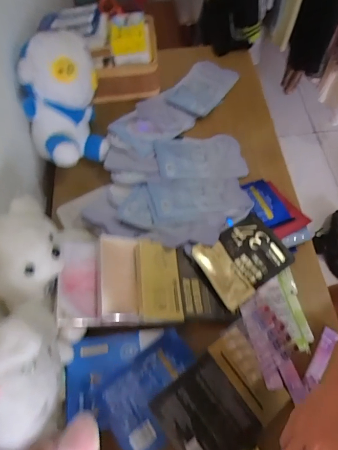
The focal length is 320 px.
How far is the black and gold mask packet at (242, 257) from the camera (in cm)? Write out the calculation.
Edges: (208, 283), (270, 229)
Real size ≈ 14.6 cm
Apparent size = sqrt((270 - 208)^2 + (283 - 229)^2) = 82 px
Distance = focal length * real size / apparent size = 320 * 14.6 / 82 = 57.0 cm
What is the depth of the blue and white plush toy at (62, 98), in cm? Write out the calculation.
Edges: (47, 30), (71, 166)
Real size ≈ 28.1 cm
Apparent size = sqrt((71 - 47)^2 + (166 - 30)^2) = 138 px
Distance = focal length * real size / apparent size = 320 * 28.1 / 138 = 65.2 cm
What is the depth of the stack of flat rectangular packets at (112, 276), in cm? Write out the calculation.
Edges: (58, 281), (180, 282)
Real size ≈ 19.5 cm
Apparent size = sqrt((180 - 58)^2 + (282 - 281)^2) = 122 px
Distance = focal length * real size / apparent size = 320 * 19.5 / 122 = 51.1 cm
